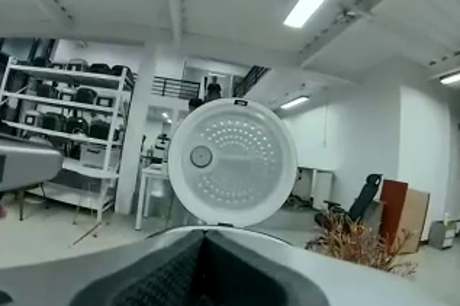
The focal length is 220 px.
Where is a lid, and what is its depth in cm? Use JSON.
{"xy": [231, 164], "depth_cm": 44.6}
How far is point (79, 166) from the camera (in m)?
2.543
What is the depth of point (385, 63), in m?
2.832
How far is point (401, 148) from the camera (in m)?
2.431
